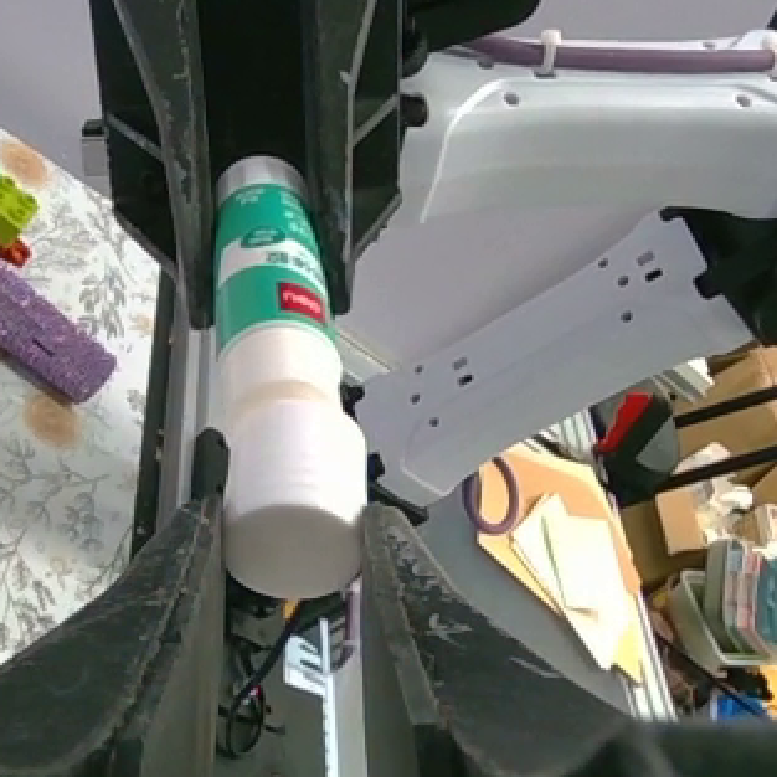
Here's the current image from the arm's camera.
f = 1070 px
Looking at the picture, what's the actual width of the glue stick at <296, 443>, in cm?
1.8 cm
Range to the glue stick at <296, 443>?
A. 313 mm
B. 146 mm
B. 146 mm
